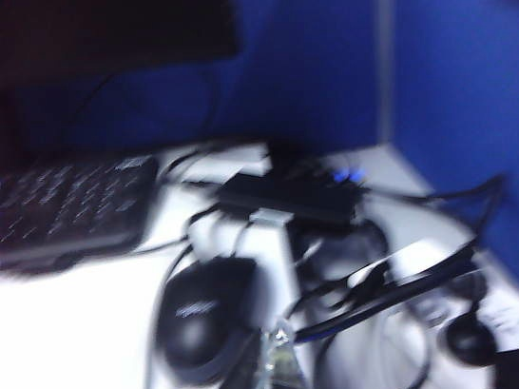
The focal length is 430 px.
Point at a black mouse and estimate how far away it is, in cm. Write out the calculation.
Pixel: (203, 327)
Opposite edges: (159, 317), (254, 323)
Apparent size = √((254 − 159)² + (323 − 317)²) = 95 px
Actual size ≈ 5.8 cm
Distance from the camera = focal length × actual size / apparent size = 430 × 5.8 / 95 = 26.3 cm
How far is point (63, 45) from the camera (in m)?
0.426
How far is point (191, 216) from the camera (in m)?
0.401
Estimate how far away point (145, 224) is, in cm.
41.7
